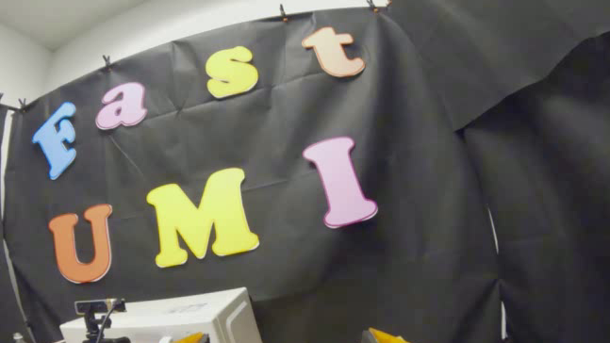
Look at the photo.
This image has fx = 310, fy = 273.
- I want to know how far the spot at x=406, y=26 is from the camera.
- About 1.066 m.
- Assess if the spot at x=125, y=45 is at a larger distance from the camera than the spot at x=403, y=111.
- yes
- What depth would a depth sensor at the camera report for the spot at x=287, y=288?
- The depth is 0.801 m.
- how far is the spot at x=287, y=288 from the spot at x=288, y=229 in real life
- Best guess: 0.196 m.
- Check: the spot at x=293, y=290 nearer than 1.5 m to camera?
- yes
